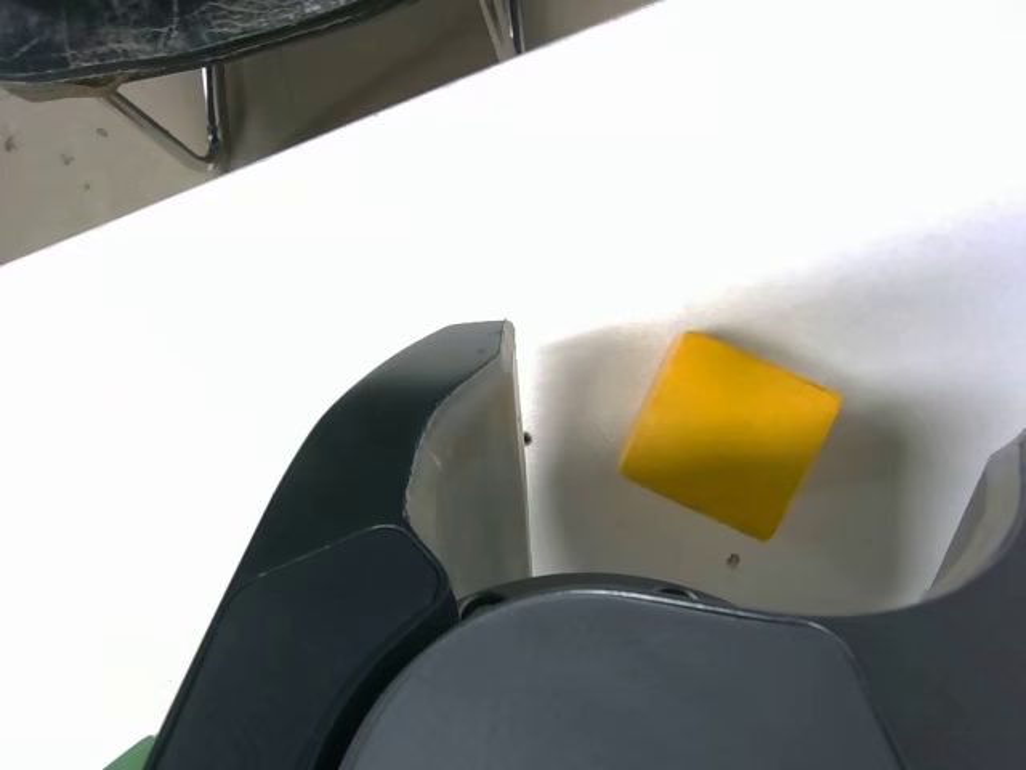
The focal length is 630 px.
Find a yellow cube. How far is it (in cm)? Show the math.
Pixel: (730, 435)
Endpoints: (647, 397), (807, 471)
Size in pixels = √((807 - 647)² + (471 - 397)²) = 176 px
Actual size ≈ 4.4 cm
Distance = focal length · actual size / size in pixels = 630 · 4.4 / 176 = 15.8 cm
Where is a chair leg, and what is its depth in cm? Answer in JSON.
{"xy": [210, 109], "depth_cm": 98.4}
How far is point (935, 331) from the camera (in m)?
0.176
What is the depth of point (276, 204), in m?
0.213
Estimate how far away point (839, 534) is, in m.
0.183
